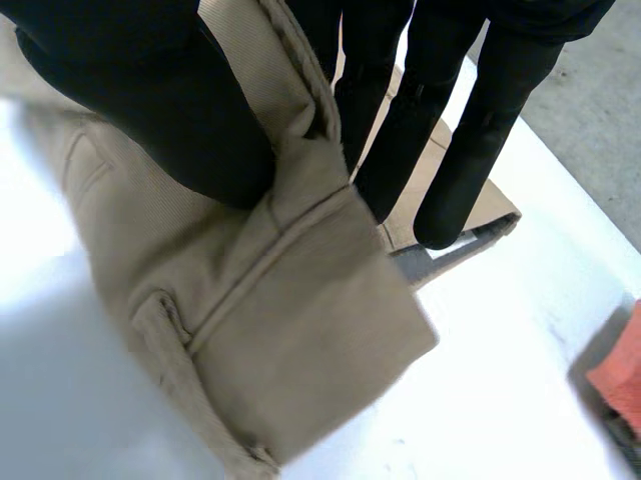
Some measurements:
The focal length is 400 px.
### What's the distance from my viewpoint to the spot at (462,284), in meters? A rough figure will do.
Roughly 0.28 meters.

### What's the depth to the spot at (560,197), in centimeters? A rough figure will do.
The depth is 51 centimeters.

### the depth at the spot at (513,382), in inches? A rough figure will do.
Close to 10 inches.

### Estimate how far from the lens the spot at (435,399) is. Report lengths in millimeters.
I'd say 207 millimeters.

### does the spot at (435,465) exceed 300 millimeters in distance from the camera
No

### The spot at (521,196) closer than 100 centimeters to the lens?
Yes

